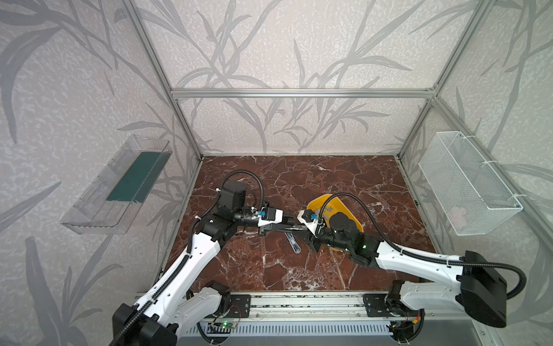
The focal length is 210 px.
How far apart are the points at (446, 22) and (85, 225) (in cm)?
136.0
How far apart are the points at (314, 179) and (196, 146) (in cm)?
68.8
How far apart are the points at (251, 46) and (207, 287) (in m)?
0.874
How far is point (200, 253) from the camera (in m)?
0.479
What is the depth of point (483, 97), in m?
0.758
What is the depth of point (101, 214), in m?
0.630
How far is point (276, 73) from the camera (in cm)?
91.8
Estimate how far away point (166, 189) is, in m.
0.967
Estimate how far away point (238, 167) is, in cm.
118.1
